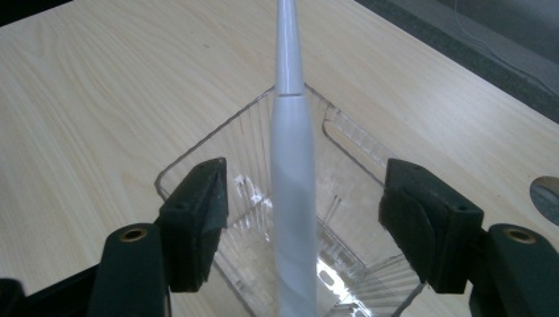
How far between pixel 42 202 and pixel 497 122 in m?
0.425

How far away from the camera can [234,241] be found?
8.71 inches

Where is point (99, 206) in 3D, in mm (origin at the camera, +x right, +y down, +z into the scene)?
(-146, 39, 232)

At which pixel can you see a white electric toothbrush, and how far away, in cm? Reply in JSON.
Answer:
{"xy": [294, 172], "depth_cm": 13.4}

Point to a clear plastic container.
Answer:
(356, 141)

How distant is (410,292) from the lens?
10.8 centimetres

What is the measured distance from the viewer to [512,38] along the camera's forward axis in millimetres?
1242

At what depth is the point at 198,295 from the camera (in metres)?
0.202

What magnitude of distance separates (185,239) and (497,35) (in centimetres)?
164.3

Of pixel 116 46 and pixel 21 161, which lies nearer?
pixel 21 161

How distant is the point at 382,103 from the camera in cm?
29.4

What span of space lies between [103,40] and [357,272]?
14.38 inches

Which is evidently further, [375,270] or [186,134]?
[186,134]

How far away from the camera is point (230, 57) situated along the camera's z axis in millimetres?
320

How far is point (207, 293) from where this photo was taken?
0.665 feet

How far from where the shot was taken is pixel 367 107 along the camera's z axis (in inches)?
11.46

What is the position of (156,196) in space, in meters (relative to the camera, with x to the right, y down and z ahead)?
(-0.101, 0.031, 0.237)

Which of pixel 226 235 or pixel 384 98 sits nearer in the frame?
pixel 226 235

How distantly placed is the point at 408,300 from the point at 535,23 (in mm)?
1769
